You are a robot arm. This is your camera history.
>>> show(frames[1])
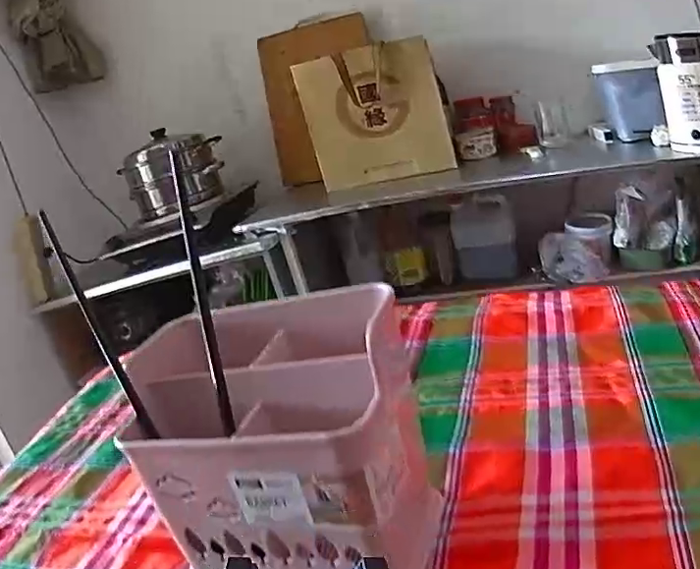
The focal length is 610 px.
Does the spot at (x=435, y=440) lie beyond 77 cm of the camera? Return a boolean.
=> false
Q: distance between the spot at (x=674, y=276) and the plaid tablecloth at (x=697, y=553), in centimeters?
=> 130.7 cm
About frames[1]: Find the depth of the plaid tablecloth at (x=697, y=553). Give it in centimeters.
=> 24.9 cm
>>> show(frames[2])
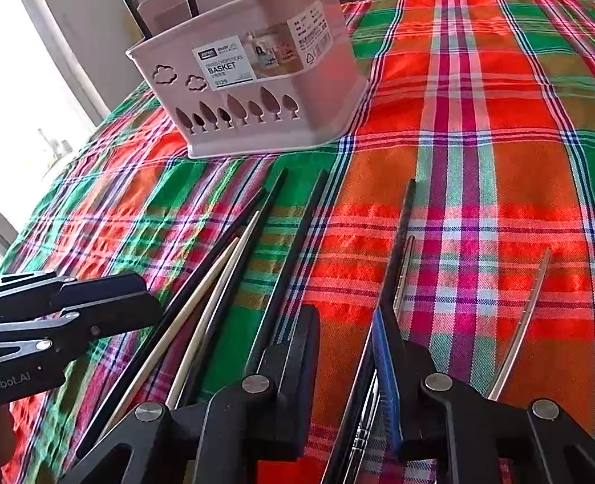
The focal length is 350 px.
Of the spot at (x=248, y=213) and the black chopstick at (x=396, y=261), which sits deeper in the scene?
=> the spot at (x=248, y=213)
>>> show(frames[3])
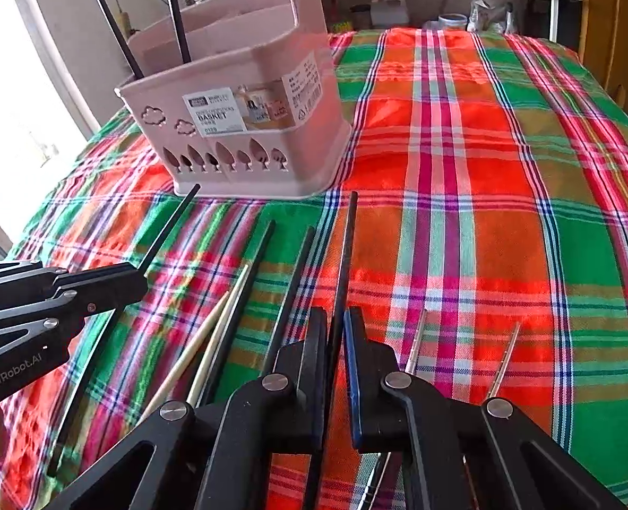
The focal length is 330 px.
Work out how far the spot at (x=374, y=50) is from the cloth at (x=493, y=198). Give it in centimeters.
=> 30.8 cm
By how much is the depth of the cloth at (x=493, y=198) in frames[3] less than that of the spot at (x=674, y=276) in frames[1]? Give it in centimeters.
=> 119.9 cm
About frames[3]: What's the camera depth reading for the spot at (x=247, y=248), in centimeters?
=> 20.6 cm
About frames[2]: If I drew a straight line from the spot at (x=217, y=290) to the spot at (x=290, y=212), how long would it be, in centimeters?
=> 5.9 cm
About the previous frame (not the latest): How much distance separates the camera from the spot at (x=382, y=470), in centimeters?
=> 10.1 cm
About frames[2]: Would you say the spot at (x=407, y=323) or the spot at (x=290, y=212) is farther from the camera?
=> the spot at (x=290, y=212)
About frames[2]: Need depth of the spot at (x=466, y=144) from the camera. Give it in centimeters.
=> 17.5 cm
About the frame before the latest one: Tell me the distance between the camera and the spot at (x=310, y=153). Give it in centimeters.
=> 22.3 cm
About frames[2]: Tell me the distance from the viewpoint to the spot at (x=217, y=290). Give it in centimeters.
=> 17.7 cm
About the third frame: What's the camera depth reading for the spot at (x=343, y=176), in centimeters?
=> 22.2 cm
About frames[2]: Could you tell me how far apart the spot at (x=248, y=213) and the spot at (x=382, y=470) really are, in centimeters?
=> 15.4 cm
